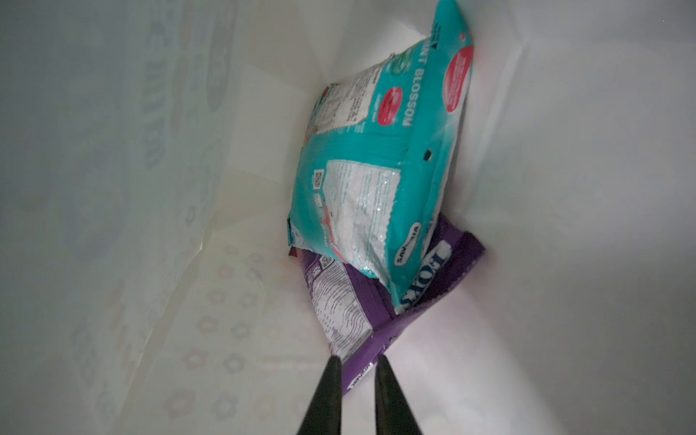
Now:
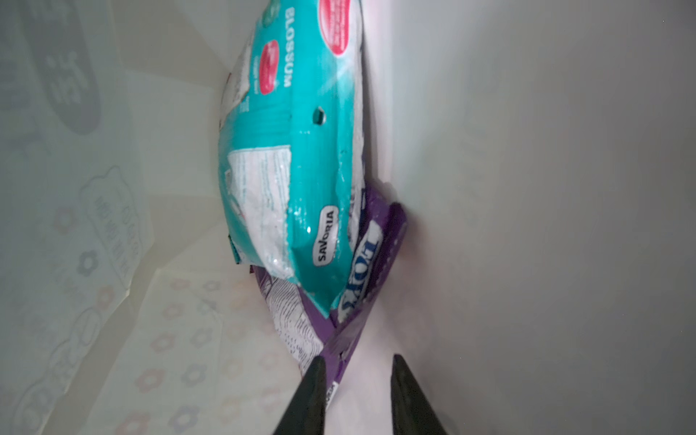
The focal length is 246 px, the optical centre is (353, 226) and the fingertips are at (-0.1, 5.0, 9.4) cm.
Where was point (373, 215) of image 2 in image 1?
[443, 236]
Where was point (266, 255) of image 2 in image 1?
[354, 248]
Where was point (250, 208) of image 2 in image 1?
[347, 208]
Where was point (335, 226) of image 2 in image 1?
[416, 238]
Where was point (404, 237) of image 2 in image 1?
[479, 260]
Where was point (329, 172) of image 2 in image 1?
[423, 197]
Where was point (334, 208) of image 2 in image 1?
[419, 225]
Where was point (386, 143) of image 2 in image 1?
[467, 183]
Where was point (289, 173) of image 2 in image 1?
[394, 191]
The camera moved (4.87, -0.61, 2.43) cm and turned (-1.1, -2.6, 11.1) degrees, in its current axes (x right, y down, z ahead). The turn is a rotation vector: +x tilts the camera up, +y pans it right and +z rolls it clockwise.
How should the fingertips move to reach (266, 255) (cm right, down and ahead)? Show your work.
In image 1: (354, 248)
Lens distortion: small
With the camera's turn undone = (354, 248) rotated by (1.1, 2.6, -11.1) degrees = (369, 242)
Shift in x = 369 - 266 = 103 px
Pixels from centre = 369 - 353 = 16 px
Depth = (focal length * move right - pixels from centre * move ahead) / shift = (246 * 4.87 - 16 * 2.43) / 103 = (1198.02 - 38.88) / 103 = 1159.14 / 103 = 11.3 cm
Right of the camera = (x - centre x) * depth / focal length = (266 - 353) * 11.3 / 246 = -4.0 cm
Down from the camera = (y - centre y) * depth / focal length = (255 - 226) * 11.3 / 246 = 1.3 cm
Offset = (right, down, depth) - fingertips = (-4.0, 1.3, 11.3) - (-0.1, 5.0, 9.4) = (-3.9, -3.7, 1.9) cm
Is that point where the fingertips would close? no
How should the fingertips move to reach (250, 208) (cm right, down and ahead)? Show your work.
In image 1: (347, 208)
Lens distortion: small
With the camera's turn undone = (347, 208) rotated by (1.1, 2.6, -11.1) degrees = (354, 204)
Shift in x = 354 - 250 = 104 px
Pixels from centre = 354 - 353 = 1 px
Depth = (focal length * move right - pixels from centre * move ahead) / shift = (246 * 4.87 - 1 * 2.43) / 104 = (1198.02 - 2.43) / 104 = 1195.59 / 104 = 11.5 cm
Right of the camera = (x - centre x) * depth / focal length = (250 - 353) * 11.5 / 246 = -4.8 cm
Down from the camera = (y - centre y) * depth / focal length = (208 - 226) * 11.5 / 246 = -0.8 cm
Offset = (right, down, depth) - fingertips = (-4.8, -0.8, 11.5) - (-0.1, 5.0, 9.4) = (-4.7, -5.8, 2.1) cm
Is that point where the fingertips would close? no
